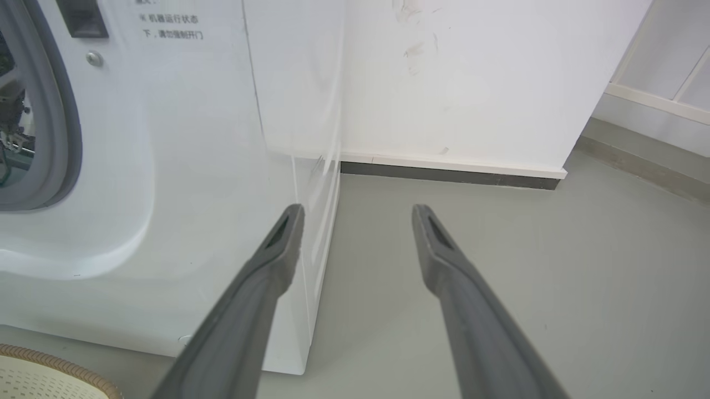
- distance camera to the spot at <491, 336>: 6 cm.
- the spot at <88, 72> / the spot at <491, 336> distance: 24 cm.
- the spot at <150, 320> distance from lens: 33 cm.
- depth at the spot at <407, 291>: 56 cm.
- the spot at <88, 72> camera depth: 16 cm.
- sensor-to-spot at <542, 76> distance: 67 cm.
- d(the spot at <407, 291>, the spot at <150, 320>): 43 cm.
